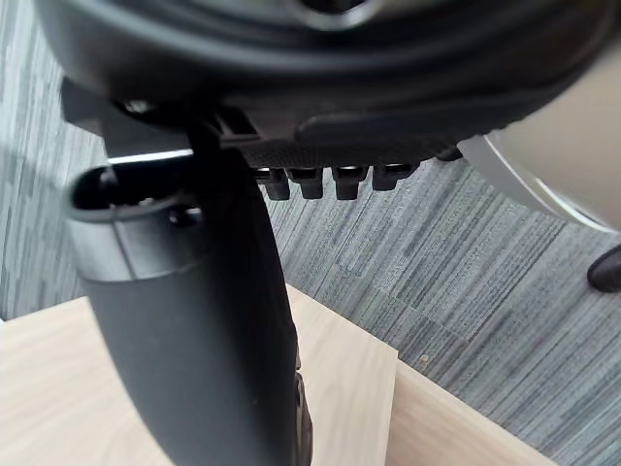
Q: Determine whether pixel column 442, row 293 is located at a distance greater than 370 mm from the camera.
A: Yes
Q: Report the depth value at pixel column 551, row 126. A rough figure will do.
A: Approx. 120 mm
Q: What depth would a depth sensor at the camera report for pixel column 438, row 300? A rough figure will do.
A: Approx. 591 mm
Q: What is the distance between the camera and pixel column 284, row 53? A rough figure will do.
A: Approx. 43 mm
